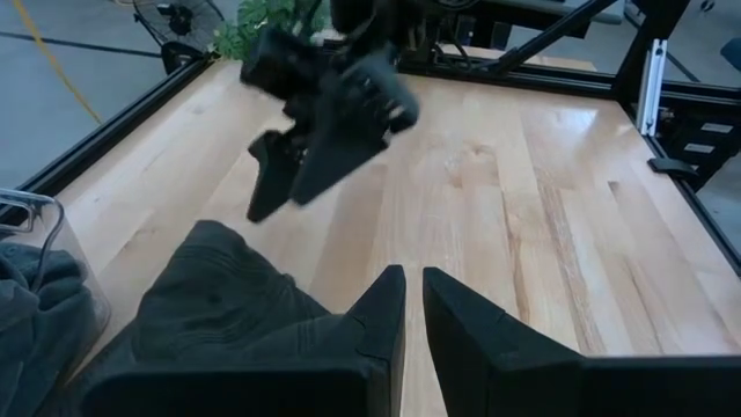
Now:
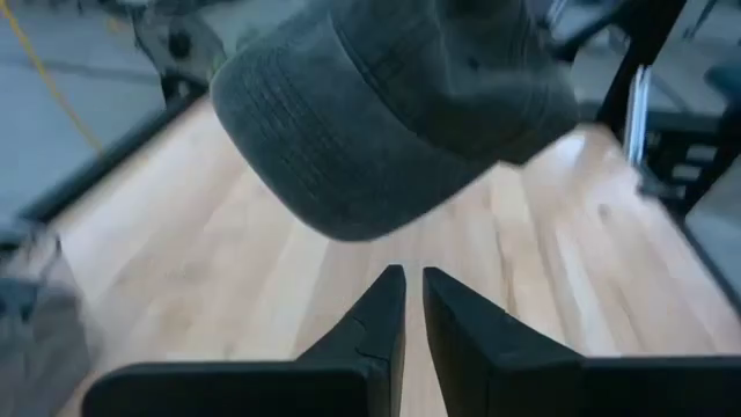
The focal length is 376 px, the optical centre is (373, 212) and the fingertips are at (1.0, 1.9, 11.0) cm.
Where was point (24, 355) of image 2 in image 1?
[32, 320]
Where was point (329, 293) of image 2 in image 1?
[336, 261]
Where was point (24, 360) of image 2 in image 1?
[32, 326]
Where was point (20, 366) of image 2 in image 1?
[28, 331]
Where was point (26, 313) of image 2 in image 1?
[31, 281]
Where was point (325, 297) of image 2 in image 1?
[332, 265]
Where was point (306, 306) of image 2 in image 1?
[314, 272]
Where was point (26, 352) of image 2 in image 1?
[33, 318]
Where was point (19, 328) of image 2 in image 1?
[25, 295]
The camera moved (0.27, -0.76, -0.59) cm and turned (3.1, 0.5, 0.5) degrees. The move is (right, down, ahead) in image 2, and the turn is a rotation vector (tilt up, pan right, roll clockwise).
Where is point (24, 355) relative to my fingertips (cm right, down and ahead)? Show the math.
In image 1: (32, 320)
Lens distortion: small, but the parallax is too slight for a reliable depth
Estimated depth: about 22.9 cm
Right of the camera: about -21.5 cm
Down from the camera: about 8.7 cm
Offset = (right, down, depth) - fingertips = (-21.5, 8.7, 22.9) - (1.0, 1.9, 11.0) = (-22.5, 6.8, 11.9) cm
Would closing now pinch that exact spot? no
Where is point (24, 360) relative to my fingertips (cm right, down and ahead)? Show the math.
In image 1: (32, 326)
Lens distortion: small
Corrected for the turn = (32, 326) rotated by (-3.1, -0.5, -0.5) degrees = (21, 353)
Shift in y = 353 - 360 = -7 px, too small to triangulate
Estimated depth: about 23.0 cm
Right of the camera: about -21.6 cm
Down from the camera: about 9.1 cm
Offset = (right, down, depth) - fingertips = (-21.6, 9.1, 23.0) - (1.0, 1.9, 11.0) = (-22.6, 7.2, 12.0) cm
Would closing now pinch that exact spot? no
